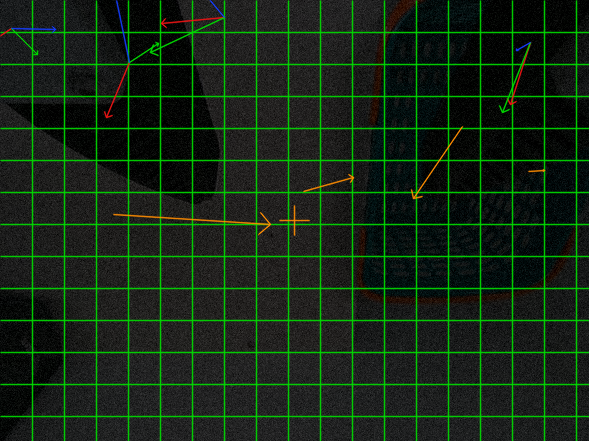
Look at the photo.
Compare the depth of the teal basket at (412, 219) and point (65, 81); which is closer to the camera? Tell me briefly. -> For the teal basket at (412, 219) versus point (65, 81), closer to the camera is point (65, 81).
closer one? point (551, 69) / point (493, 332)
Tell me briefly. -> Checking point (551, 69) against point (493, 332), the one with less depth is point (551, 69).
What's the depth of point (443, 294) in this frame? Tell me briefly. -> Seen from the camera, point (443, 294) lies at a depth of 20.0 inches.
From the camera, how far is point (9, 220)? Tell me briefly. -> Point (9, 220) is at a depth of 18.8 inches.
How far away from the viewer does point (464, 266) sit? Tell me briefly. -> Seen from the camera, point (464, 266) lies at a depth of 21.4 inches.
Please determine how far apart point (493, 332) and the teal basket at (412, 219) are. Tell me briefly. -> The real-world distance between point (493, 332) and the teal basket at (412, 219) is approximately 9.8 inches.
